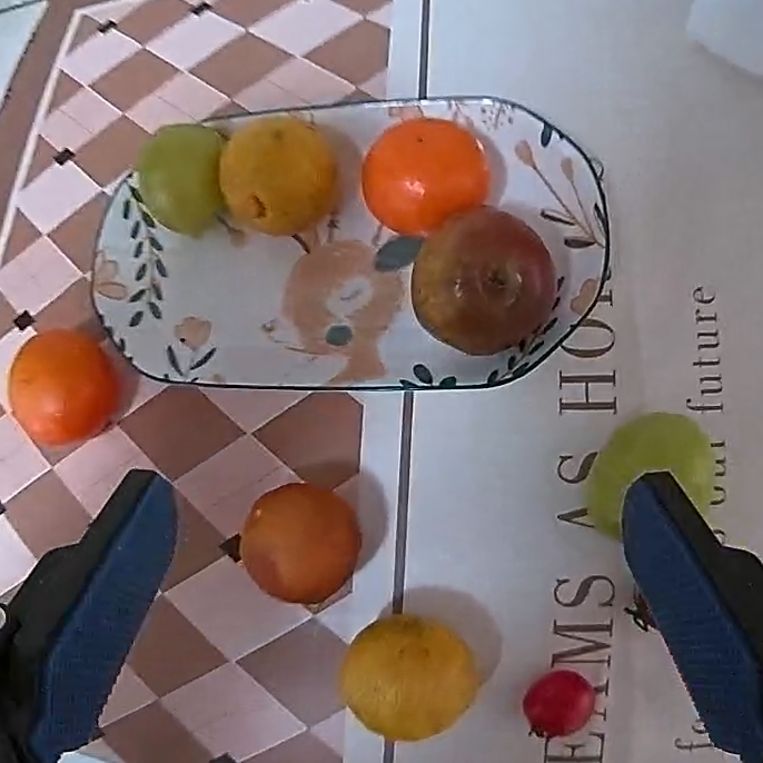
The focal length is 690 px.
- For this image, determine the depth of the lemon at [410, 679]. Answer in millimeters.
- 249 mm
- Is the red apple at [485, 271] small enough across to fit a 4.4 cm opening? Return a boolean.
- false
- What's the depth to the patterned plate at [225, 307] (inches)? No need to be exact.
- 14 in
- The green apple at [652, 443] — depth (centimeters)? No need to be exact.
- 27 cm
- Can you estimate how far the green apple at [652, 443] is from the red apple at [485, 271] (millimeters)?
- 101 mm
